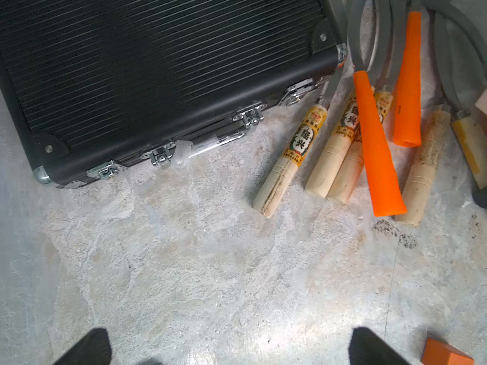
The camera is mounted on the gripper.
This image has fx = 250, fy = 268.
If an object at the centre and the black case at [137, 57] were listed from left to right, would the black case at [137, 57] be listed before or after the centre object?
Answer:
Before
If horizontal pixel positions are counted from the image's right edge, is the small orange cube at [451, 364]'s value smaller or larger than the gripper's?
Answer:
Smaller
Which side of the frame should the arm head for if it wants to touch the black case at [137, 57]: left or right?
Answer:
Left
